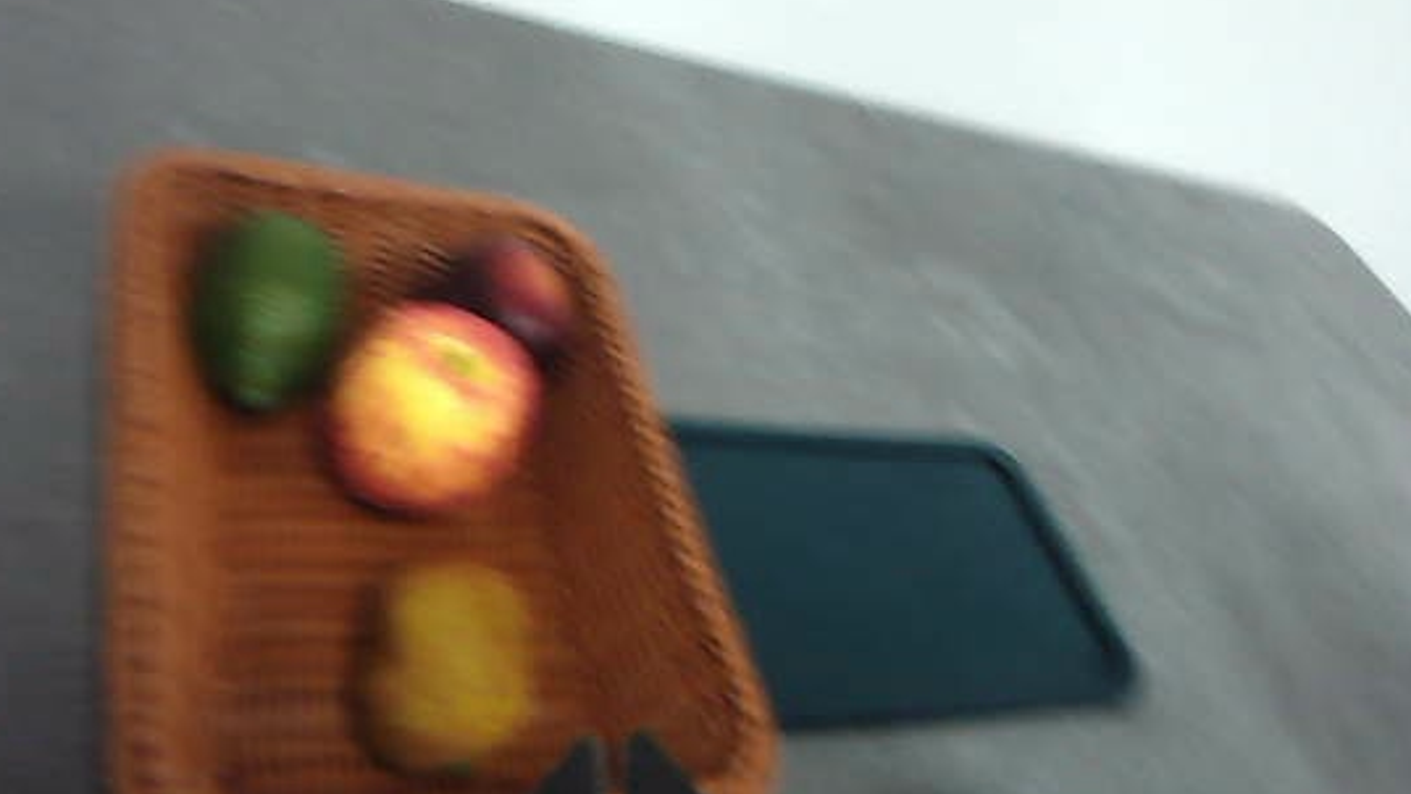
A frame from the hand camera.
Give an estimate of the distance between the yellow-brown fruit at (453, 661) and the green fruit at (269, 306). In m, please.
0.151m or so.
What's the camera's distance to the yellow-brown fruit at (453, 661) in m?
Maybe 0.360m.
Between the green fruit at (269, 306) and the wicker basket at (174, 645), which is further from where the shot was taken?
The green fruit, it's more distant.
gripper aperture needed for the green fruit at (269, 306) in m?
roughly 0.054m
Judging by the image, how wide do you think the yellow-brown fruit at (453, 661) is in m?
It measures about 0.051m.
